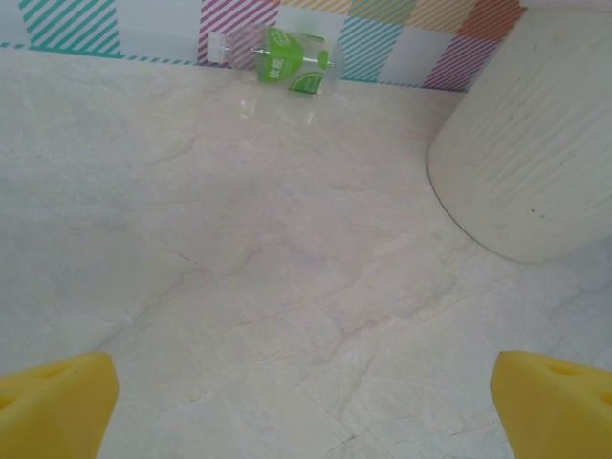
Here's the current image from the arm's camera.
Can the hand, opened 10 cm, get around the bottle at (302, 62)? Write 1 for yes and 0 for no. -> 1
